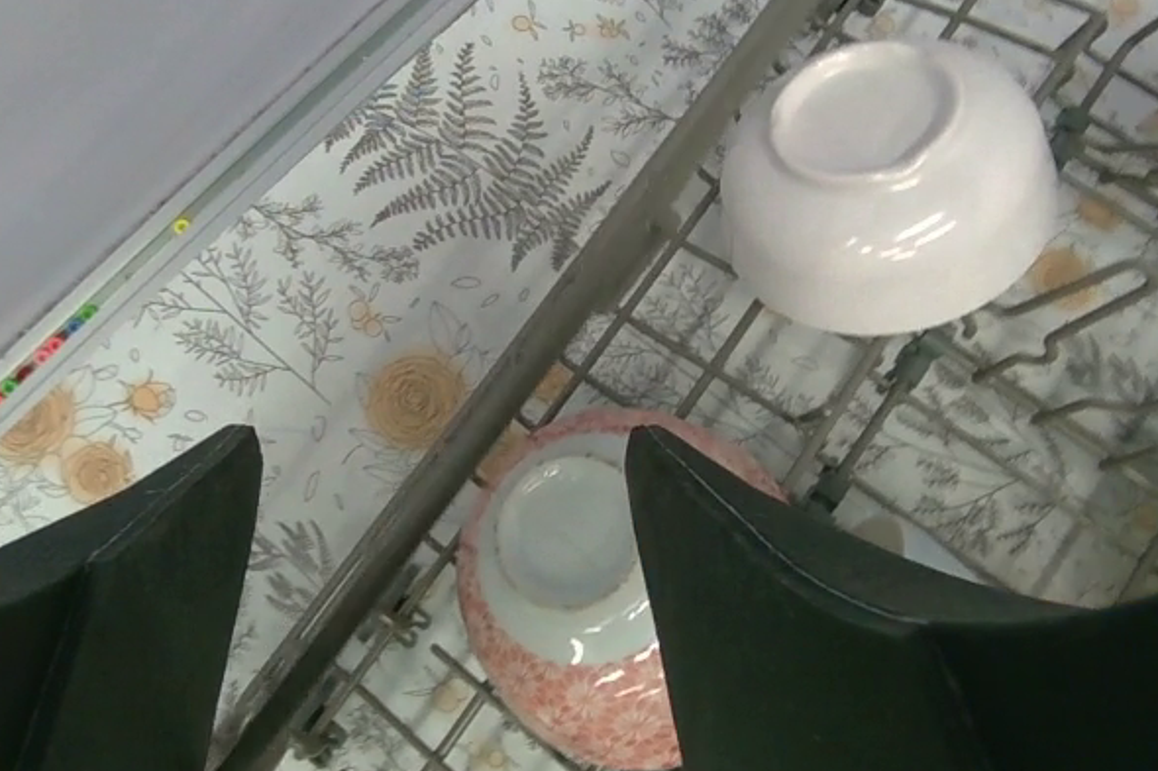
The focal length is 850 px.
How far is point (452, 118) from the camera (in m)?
0.395
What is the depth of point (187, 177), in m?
0.422
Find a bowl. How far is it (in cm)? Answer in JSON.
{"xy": [888, 161], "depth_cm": 25.8}
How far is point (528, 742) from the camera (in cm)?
33.4
